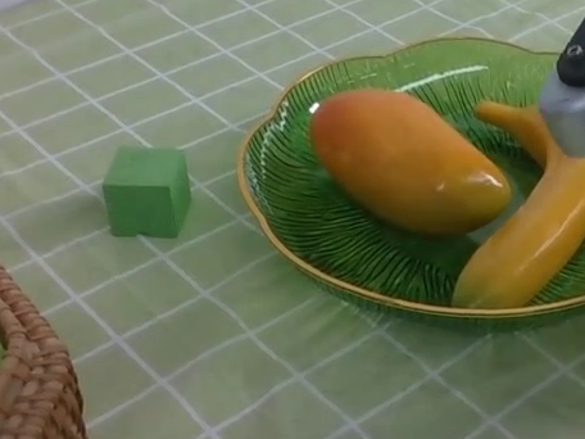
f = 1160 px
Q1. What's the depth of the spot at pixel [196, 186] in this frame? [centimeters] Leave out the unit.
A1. 65.4

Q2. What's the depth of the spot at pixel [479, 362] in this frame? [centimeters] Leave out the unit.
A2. 53.2

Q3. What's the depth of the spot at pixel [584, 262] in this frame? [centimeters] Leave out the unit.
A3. 57.3

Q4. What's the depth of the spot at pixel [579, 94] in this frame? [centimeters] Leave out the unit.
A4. 38.7

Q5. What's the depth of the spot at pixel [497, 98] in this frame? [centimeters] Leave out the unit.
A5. 65.9

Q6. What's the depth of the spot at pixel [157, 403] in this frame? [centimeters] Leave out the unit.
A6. 53.2

